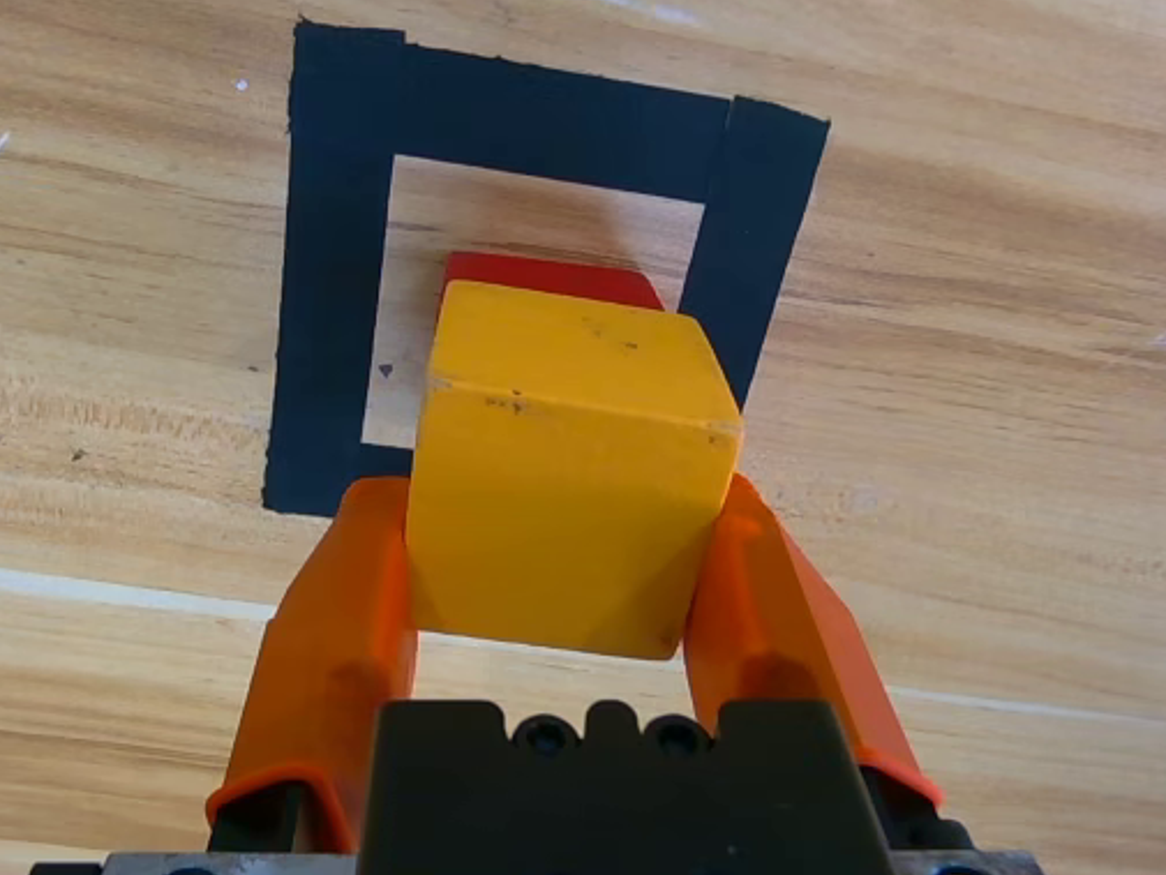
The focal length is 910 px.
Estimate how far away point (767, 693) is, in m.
0.10
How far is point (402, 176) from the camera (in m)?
0.18
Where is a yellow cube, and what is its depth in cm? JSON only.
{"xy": [583, 432], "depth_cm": 11.4}
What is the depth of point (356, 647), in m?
0.10
